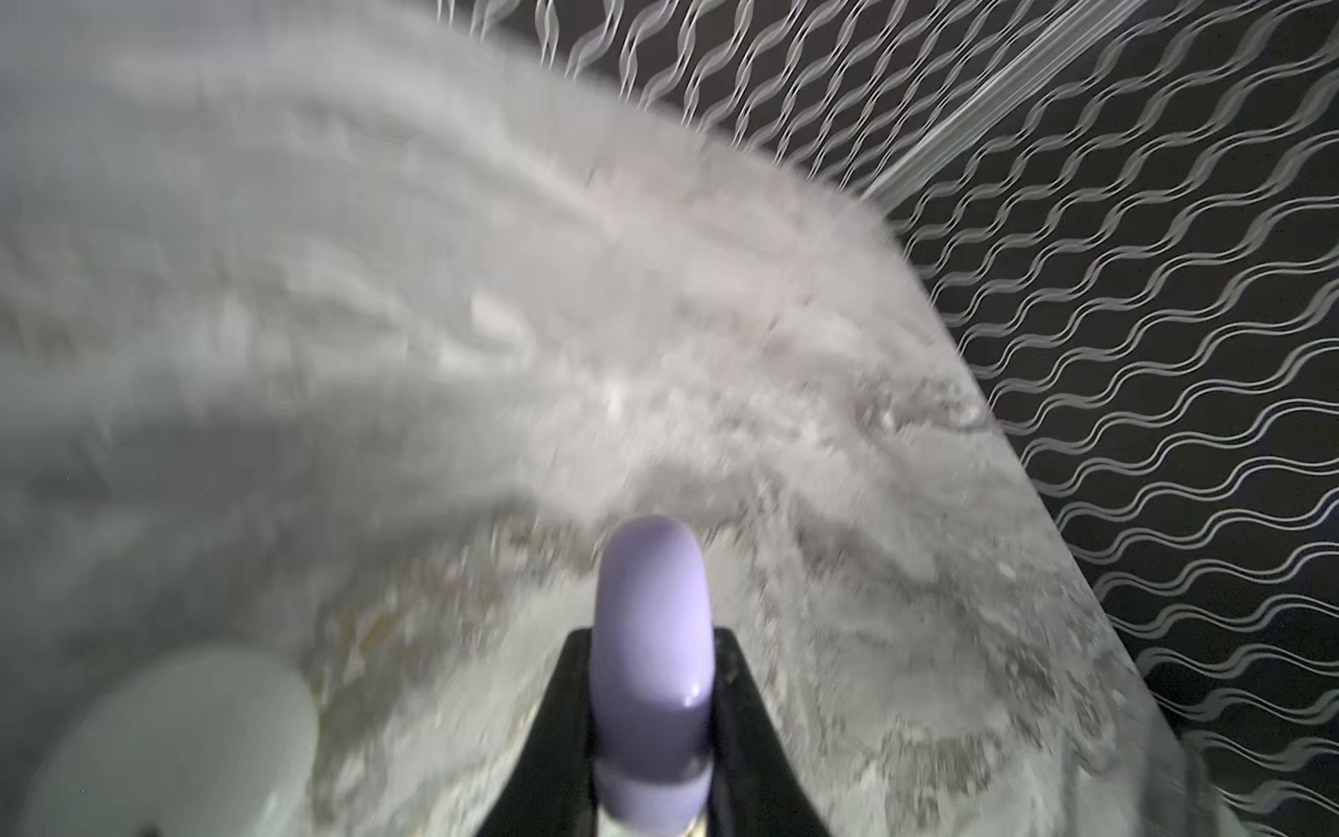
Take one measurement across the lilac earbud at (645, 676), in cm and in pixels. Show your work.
Real span ≈ 1.9 cm
Endpoints: (590, 676), (713, 676)
Apparent span = 713 − 590 = 123 px
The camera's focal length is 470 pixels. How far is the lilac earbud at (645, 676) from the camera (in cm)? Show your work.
Distance from the camera = focal length × real span ÷ apparent span = 470 × 1.9 ÷ 123 = 7.3 cm
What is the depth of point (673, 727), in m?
0.069
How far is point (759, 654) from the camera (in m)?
0.237
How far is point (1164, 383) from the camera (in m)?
0.532
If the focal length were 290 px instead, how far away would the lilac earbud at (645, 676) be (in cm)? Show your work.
Distance from the camera = focal length × real span ÷ apparent span = 290 × 1.9 ÷ 123 = 4.5 cm
